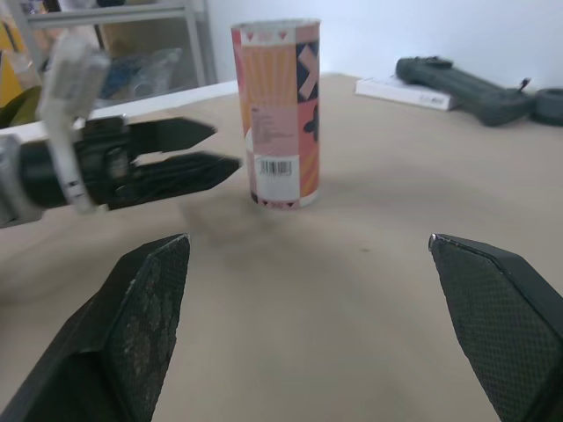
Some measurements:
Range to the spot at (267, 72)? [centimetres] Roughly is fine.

Somewhere near 25 centimetres.

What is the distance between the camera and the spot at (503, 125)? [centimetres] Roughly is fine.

The depth is 47 centimetres.

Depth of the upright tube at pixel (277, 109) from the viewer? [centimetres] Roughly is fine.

It's about 26 centimetres away.

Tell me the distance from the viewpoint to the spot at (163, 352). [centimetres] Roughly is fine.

Close to 8 centimetres.

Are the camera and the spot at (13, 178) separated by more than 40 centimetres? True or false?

false

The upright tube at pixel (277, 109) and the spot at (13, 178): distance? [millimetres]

Best guess: 182 millimetres.

